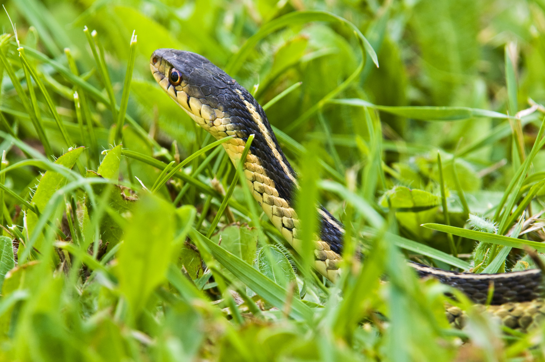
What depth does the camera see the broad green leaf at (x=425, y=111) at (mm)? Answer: about 180 mm
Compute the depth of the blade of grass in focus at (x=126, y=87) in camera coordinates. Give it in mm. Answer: about 162 mm
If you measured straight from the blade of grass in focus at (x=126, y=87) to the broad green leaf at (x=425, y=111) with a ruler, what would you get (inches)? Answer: about 3.0 in
